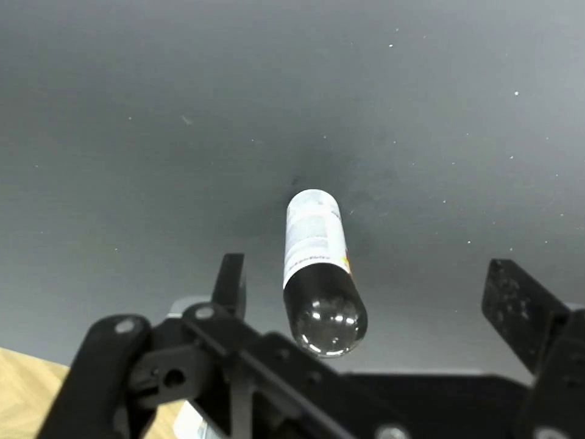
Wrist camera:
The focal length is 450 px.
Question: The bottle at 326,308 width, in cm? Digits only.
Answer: 5.1

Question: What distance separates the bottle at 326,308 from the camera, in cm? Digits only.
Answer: 29.2

